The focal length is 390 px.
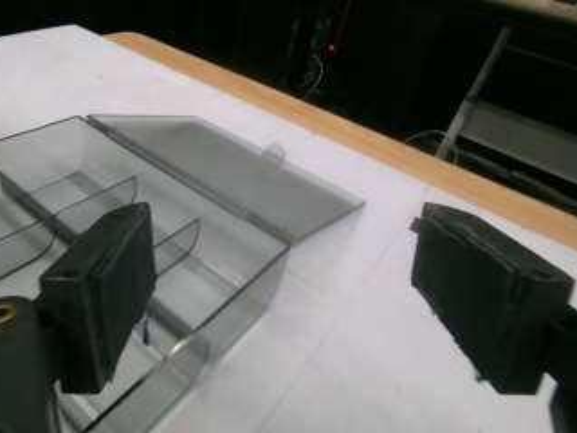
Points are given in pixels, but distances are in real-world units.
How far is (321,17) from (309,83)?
291 mm

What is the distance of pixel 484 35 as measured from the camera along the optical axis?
136.1 centimetres

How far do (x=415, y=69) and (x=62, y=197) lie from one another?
1.508 meters

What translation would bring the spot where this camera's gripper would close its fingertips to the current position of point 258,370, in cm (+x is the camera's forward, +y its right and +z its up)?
(8.0, -1.4, -6.8)

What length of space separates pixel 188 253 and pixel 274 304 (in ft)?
0.204

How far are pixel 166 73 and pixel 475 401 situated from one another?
0.432 meters

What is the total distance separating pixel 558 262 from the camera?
30.9 cm

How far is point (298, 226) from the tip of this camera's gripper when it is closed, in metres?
0.171

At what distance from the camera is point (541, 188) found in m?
1.755

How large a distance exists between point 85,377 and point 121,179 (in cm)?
22.0

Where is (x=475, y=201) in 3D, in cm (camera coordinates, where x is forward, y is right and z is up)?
(39.2, 17.7, 1.5)

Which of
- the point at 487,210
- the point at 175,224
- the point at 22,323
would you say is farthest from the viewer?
the point at 487,210

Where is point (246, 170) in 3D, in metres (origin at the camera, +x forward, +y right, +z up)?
(0.326, -0.036, 0.039)

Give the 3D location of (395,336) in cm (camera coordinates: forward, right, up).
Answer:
(22.6, 6.0, -6.8)

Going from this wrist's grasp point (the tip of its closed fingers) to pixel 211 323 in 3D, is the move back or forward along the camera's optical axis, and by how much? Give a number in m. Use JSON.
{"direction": "forward", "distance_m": 0.047}

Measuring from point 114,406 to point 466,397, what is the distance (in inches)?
6.73

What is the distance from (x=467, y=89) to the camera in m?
1.462

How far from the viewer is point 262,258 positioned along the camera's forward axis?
8.49 inches

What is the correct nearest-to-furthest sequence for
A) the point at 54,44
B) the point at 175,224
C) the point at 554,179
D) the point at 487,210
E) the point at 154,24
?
the point at 175,224
the point at 487,210
the point at 54,44
the point at 154,24
the point at 554,179

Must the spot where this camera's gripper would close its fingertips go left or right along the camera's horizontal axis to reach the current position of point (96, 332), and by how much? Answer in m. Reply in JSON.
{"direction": "left", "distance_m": 0.033}

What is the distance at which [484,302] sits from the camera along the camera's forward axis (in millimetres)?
80

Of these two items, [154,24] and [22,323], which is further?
[154,24]

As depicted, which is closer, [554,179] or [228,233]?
[228,233]

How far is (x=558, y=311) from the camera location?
0.240 ft

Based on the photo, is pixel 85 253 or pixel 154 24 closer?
pixel 85 253

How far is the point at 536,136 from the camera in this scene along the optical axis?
143.1 centimetres

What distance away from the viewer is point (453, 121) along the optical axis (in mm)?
1522
